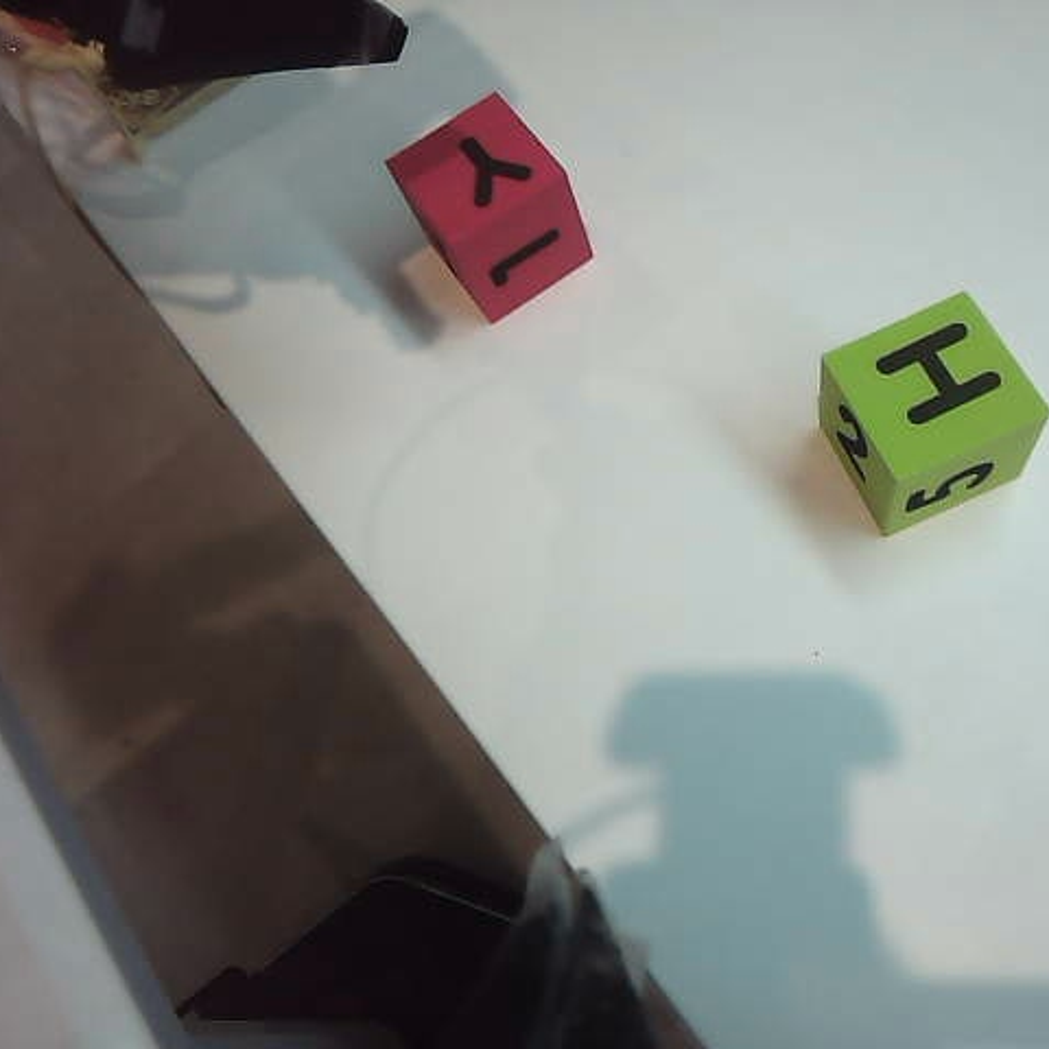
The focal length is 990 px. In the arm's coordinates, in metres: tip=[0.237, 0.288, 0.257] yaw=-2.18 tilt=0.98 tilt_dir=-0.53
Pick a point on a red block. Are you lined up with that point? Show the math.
Red block: at (486, 191)
Going straight down, the gripper lands at: (725, 952)
Gap right in the picture: about -0.081 m
Gap up in the picture: about 0.249 m
Picture right, in the arm's axes = (cos(yaw), sin(yaw)) = (cos(-2.18), sin(-2.18)) = (-0.572, -0.820)
Picture up, in the arm's axes = (-sin(yaw), cos(yaw)) = (0.820, -0.572)
Move = gap right * picture right + gap up * picture up = -0.081 * (-0.572, -0.820) + 0.249 * (0.820, -0.572) = (0.251, -0.076) m
Target = tip + move = (0.237, 0.288) + (0.251, -0.076) = (0.488, 0.212) m
Distance to move = sqrt(0.251^2 + (-0.076)^2) = 0.262 m
Lined up (within 0.02 m)? 0.262 >= 0.02, so no
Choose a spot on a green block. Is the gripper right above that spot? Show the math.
Green block: at (934, 416)
Going straight down, the gripper lands at: (725, 952)
Gap right in the picture: about 0.069 m
Gap up in the picture: about 0.152 m
Picture right, in the arm's axes = (cos(yaw), sin(yaw)) = (cos(-2.18), sin(-2.18)) = (-0.572, -0.820)
Picture up, in the arm's axes = (-sin(yaw), cos(yaw)) = (0.820, -0.572)
Move = gap right * picture right + gap up * picture up = 0.069 * (-0.572, -0.820) + 0.152 * (0.820, -0.572) = (0.085, -0.144) m
Target = tip + move = (0.237, 0.288) + (0.085, -0.144) = (0.322, 0.144) m
Distance to move = sqrt(0.085^2 + (-0.144)^2) = 0.167 m
Lined up (within 0.02 m)? 0.167 >= 0.02, so no
